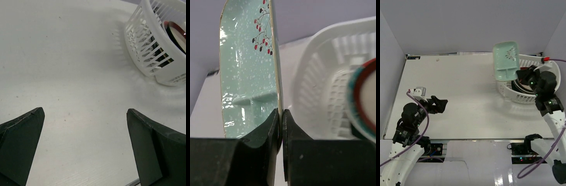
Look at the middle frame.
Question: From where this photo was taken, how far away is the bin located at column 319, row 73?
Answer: Approx. 417 millimetres

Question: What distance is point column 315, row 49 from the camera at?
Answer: Approx. 380 millimetres

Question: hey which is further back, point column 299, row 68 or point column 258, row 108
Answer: Point column 299, row 68

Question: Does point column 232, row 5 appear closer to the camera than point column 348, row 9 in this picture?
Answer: Yes

